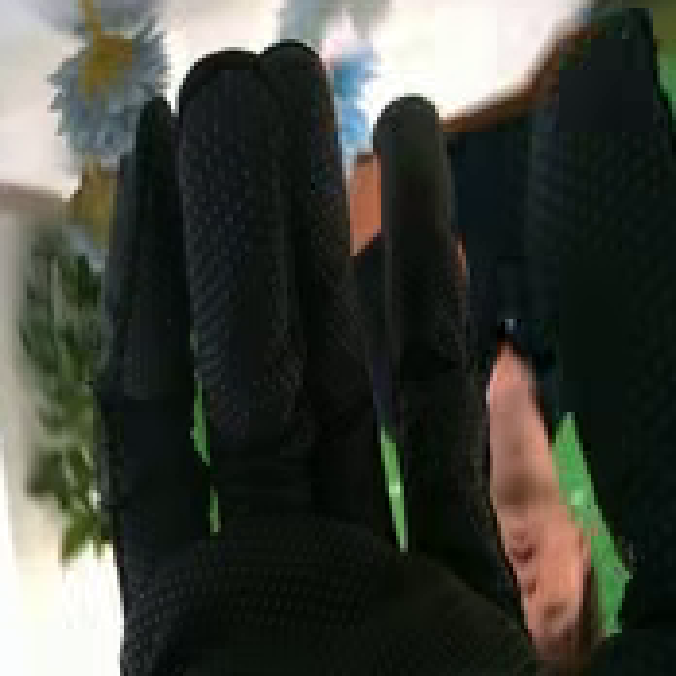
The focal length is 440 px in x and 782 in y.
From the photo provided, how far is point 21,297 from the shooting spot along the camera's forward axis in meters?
2.329

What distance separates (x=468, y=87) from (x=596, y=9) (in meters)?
0.082

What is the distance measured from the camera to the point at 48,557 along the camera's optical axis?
2267 millimetres

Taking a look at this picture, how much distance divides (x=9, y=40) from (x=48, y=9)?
19mm

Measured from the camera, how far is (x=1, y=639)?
2.267 m

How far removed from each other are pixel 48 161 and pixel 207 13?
0.460 feet

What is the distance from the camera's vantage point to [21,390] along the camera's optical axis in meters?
2.297

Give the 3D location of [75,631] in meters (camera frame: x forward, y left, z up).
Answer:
(2.263, 1.391, -0.875)

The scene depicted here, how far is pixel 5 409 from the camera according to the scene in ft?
7.505

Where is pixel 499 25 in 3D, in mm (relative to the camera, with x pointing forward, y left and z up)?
(219, -80, 87)

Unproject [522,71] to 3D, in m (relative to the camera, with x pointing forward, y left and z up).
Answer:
(0.289, -0.120, 0.098)

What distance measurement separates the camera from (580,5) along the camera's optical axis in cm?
21.9

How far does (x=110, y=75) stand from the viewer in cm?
12.9

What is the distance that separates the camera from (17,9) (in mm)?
125

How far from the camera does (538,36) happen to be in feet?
0.792
